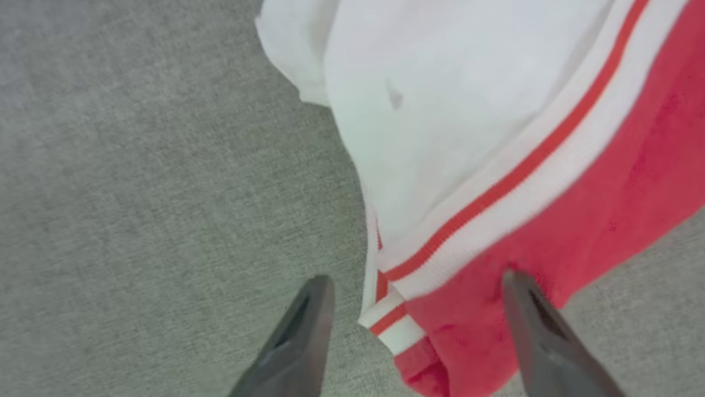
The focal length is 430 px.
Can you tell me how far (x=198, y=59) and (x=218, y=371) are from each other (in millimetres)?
104

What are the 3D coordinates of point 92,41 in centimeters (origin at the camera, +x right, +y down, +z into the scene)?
(-7.9, -4.8, 14.2)

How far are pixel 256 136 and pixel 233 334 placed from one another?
0.222ft

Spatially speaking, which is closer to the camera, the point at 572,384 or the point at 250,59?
the point at 572,384

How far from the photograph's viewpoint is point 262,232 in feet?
0.474

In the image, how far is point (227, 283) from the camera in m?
0.148

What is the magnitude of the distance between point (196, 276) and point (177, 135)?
46mm

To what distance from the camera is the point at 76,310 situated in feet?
0.508

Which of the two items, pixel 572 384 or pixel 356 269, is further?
pixel 356 269

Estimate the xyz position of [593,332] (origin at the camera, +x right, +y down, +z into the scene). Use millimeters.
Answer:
(88, 50, 143)

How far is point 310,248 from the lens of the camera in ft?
0.470

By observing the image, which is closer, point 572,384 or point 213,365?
point 572,384

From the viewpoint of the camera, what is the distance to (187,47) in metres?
0.139

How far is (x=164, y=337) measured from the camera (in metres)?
0.153

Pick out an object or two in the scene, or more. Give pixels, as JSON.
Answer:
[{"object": "garment", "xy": [478, 93]}]

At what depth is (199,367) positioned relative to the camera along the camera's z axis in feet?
0.501

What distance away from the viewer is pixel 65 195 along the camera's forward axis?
0.150m
